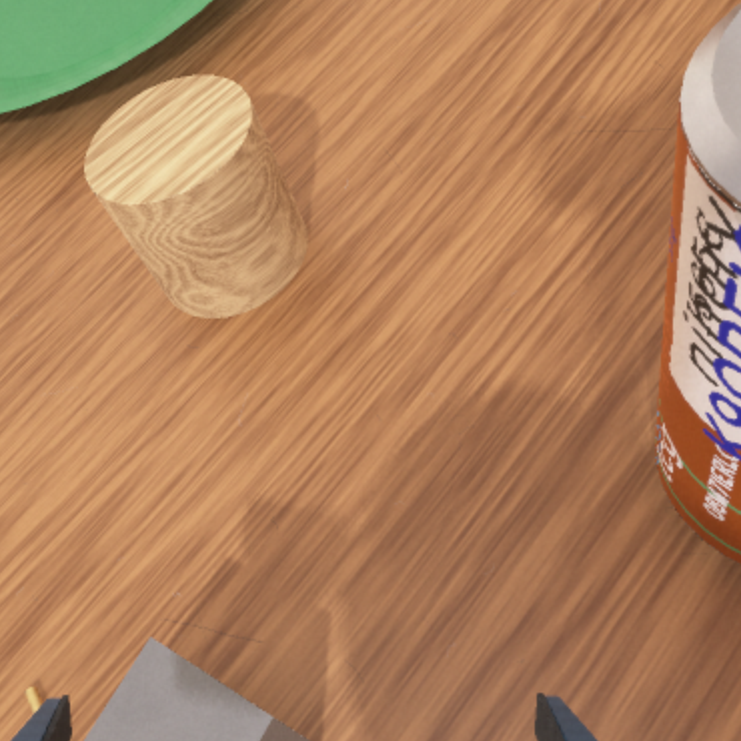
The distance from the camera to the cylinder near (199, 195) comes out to 24.9 cm.
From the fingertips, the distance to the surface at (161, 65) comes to 32.8 cm.
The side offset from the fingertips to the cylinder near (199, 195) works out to 3.1 cm to the left.
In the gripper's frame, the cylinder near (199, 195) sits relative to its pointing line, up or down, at 8.6 cm up.
